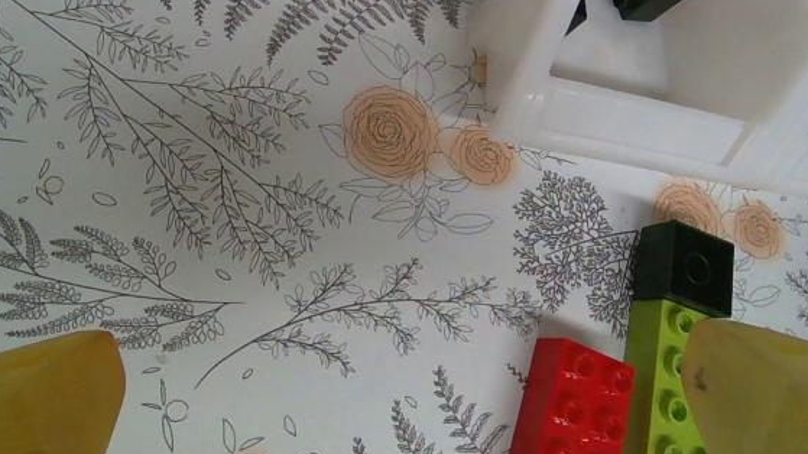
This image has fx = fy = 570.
1. If the photo is rotated 90 degrees clockwise, which ends up farther right: the black cube seen at column 682, row 263 or the green brick seen at column 664, row 447?
the black cube
2. Does a band rising from the image's bottom edge touch the black cube seen at column 682, row 263 before it touches the green brick seen at column 664, row 447?
no
3. If someone blew on the green brick seen at column 664, row 447 from the side facing the middle of the photo, which way would it drift in the image, left or right?
right
4. If you push the black cube seen at column 682, row 263 sideways from its right side, as seen from the camera, does it move away from the gripper or toward the gripper?
toward the gripper
